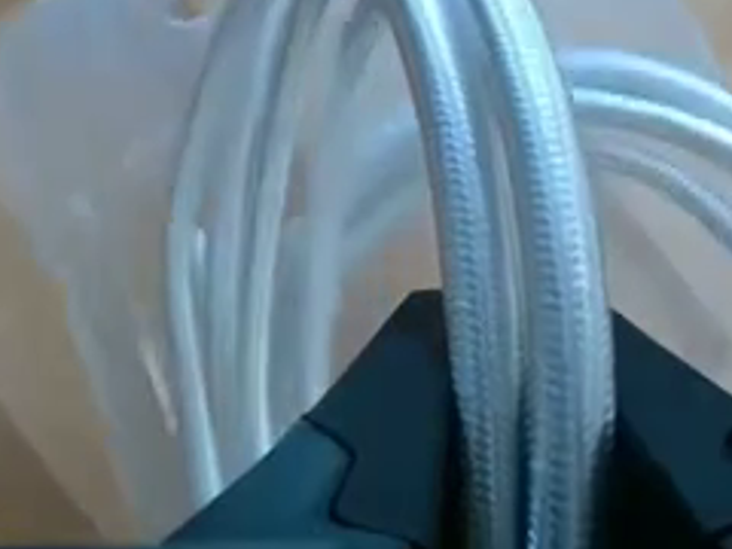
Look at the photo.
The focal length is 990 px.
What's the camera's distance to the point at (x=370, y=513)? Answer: 6.3 centimeters.
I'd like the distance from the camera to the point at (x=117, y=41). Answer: 26.9 centimeters.
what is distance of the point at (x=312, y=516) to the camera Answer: 6.3 centimeters.
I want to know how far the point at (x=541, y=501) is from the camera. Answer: 8.0 centimeters.
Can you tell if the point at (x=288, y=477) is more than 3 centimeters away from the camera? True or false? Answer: True.
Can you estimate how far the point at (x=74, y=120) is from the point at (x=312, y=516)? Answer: 21.9 centimeters.
